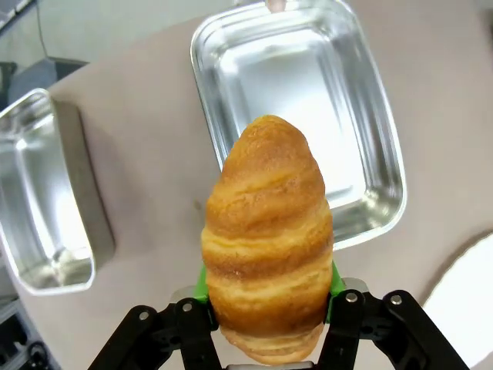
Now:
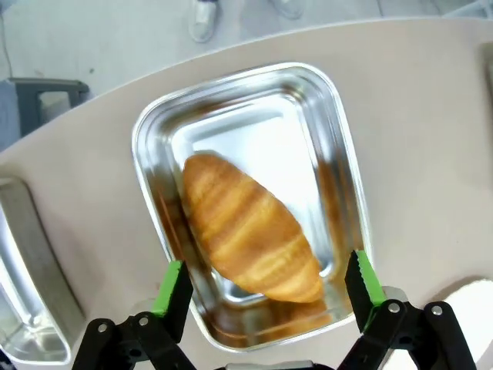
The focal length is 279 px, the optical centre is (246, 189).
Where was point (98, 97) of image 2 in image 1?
[155, 32]
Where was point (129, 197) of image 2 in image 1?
[176, 115]
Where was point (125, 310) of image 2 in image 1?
[157, 233]
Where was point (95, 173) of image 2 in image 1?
[146, 95]
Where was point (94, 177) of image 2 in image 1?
[144, 98]
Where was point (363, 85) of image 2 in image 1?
[383, 30]
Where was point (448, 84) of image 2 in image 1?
[457, 38]
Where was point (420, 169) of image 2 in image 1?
[438, 106]
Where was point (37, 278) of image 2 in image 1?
[75, 187]
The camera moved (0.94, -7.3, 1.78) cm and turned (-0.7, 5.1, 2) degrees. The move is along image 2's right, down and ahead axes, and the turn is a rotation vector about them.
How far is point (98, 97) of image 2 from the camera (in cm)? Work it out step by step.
In image 1: (155, 32)
Lens distortion: too large to triangulate
Depth by eye ≈ 19.8 cm
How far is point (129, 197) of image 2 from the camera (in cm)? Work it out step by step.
In image 1: (176, 115)
Lens distortion: too large to triangulate
Depth by eye ≈ 21.4 cm
